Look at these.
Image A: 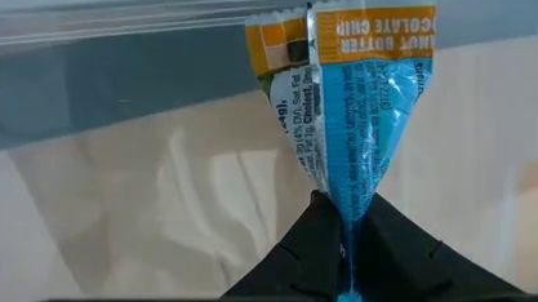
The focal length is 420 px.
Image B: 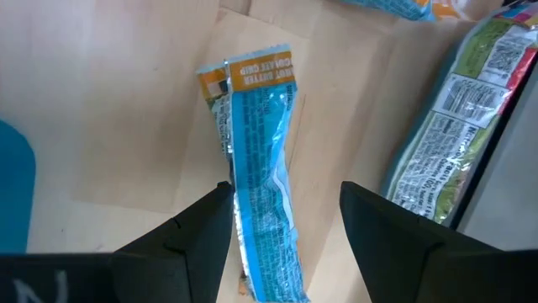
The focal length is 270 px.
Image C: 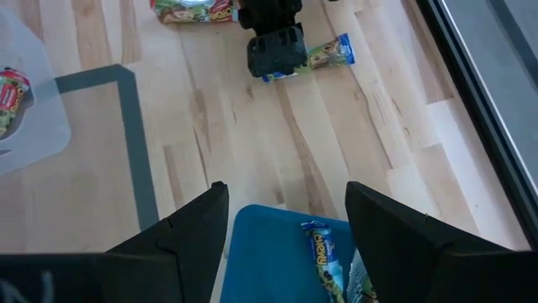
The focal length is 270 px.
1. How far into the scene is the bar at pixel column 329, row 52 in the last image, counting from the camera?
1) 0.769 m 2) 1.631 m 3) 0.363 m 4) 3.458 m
3) 0.363 m
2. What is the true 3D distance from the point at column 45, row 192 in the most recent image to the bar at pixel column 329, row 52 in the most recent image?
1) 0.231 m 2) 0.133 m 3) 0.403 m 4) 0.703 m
3) 0.403 m
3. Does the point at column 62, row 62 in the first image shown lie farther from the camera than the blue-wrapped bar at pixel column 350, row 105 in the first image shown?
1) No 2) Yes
2) Yes
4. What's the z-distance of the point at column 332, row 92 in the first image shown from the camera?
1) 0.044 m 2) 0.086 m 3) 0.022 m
2) 0.086 m
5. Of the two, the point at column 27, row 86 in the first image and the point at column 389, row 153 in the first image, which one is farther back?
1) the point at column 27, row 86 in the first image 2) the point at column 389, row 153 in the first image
1) the point at column 27, row 86 in the first image
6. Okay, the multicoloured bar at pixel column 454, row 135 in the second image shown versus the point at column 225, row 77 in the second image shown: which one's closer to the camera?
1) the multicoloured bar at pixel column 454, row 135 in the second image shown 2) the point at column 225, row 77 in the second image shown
2) the point at column 225, row 77 in the second image shown
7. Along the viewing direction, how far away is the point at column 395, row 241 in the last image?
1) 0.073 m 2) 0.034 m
1) 0.073 m
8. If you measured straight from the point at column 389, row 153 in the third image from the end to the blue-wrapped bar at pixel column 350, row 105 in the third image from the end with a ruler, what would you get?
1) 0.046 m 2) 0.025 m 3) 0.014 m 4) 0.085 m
3) 0.014 m
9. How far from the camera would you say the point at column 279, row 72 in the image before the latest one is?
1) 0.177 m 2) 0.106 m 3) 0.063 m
2) 0.106 m
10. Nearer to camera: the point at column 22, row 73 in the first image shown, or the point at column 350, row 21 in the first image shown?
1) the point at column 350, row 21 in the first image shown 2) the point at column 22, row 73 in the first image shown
1) the point at column 350, row 21 in the first image shown
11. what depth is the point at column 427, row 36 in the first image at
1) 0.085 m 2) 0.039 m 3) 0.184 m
1) 0.085 m
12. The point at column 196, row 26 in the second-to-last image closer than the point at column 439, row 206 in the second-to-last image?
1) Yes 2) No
1) Yes
